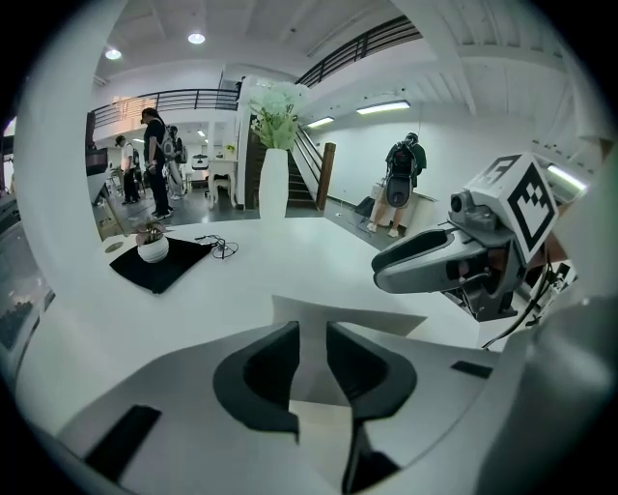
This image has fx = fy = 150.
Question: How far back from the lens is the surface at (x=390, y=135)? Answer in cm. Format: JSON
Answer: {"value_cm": 234.0}

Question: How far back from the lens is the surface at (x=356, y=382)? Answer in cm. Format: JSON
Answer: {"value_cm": 6.9}

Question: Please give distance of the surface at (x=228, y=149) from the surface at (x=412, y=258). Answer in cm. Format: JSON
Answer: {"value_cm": 272.7}

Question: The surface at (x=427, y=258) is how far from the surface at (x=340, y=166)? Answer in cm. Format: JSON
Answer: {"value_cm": 417.6}

